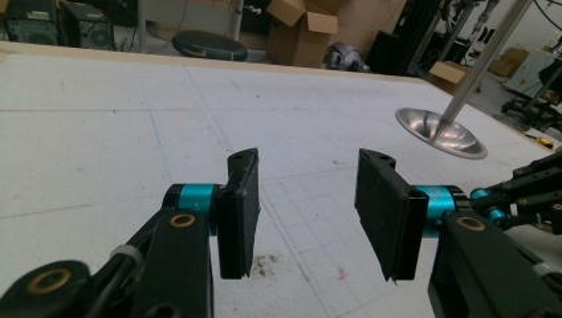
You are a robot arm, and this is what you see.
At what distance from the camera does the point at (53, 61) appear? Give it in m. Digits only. 0.338
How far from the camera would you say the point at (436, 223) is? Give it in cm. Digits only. 7.6
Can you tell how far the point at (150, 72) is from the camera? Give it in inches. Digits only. 14.9
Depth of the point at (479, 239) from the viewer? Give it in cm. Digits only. 6.2
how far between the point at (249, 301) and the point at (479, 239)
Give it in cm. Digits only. 14.0
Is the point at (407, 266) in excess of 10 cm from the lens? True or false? False
